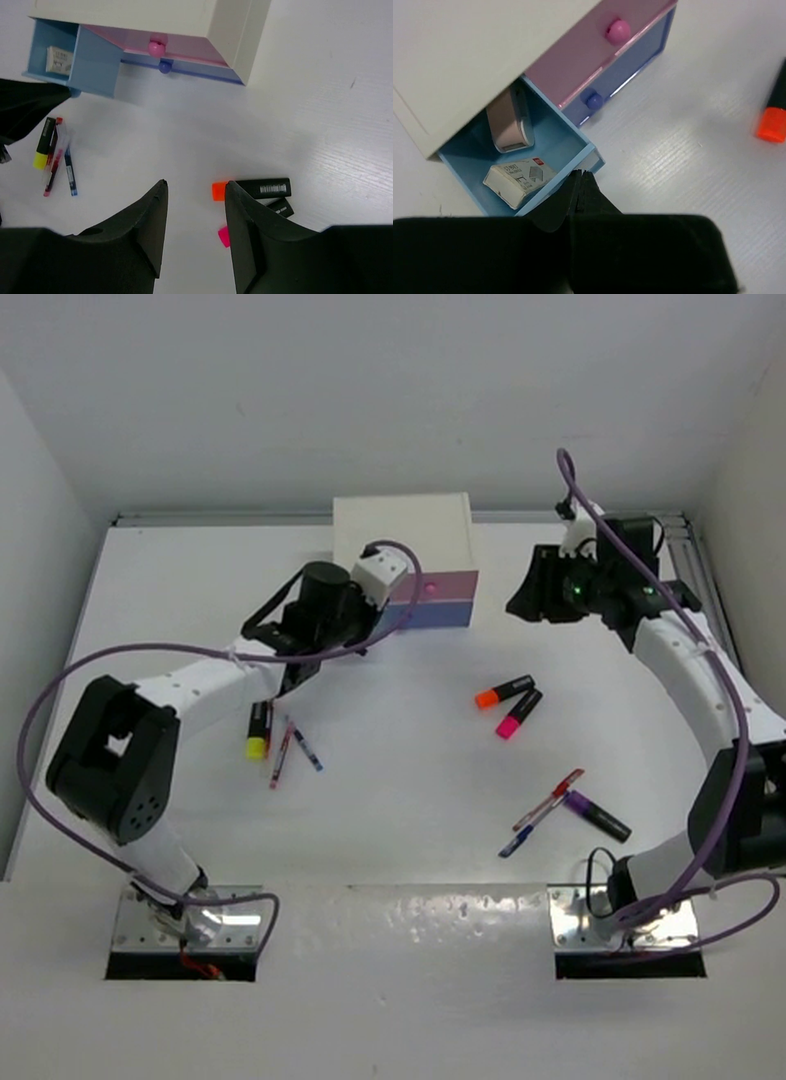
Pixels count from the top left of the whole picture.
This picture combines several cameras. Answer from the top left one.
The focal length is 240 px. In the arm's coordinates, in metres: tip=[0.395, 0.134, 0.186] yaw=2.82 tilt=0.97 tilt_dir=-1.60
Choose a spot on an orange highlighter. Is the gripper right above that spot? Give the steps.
Orange highlighter: pixel (252, 187)
Spot straight below the gripper: (253, 172)
Gap right in the picture ≈ -0.001 m
Gap up in the picture ≈ -0.019 m
Picture right, in the arm's axes = (cos(yaw), sin(yaw)) = (cos(2.82), sin(2.82)) = (-0.949, 0.316)
Picture up, in the arm's axes = (-sin(yaw), cos(yaw)) = (-0.316, -0.949)
Move = gap right × picture right + gap up × picture up = -0.001 × (-0.949, 0.316) + (-0.019) × (-0.316, -0.949) = (0.007, 0.018) m
New position = tip + move = (0.395, 0.134) + (0.007, 0.018) = (0.402, 0.152) m
Length of the move = √(0.007² + 0.018²) = 0.019 m
Lined up (within 0.02 m)? 0.019 < 0.02, so yes
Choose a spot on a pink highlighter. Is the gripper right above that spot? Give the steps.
Pink highlighter: pixel (222, 235)
Spot straight below the gripper: (253, 172)
Gap right in the picture ≈ -0.043 m
Gap up in the picture ≈ -0.089 m
Picture right, in the arm's axes = (cos(yaw), sin(yaw)) = (cos(2.82), sin(2.82)) = (-0.949, 0.316)
Picture up, in the arm's axes = (-sin(yaw), cos(yaw)) = (-0.316, -0.949)
Move = gap right × picture right + gap up × picture up = -0.043 × (-0.949, 0.316) + (-0.089) × (-0.316, -0.949) = (0.069, 0.071) m
New position = tip + move = (0.395, 0.134) + (0.069, 0.071) = (0.464, 0.205) m
Length of the move = √(0.069² + 0.071²) = 0.099 m
Lined up (within 0.02 m)? 0.099 ≥ 0.02, so no
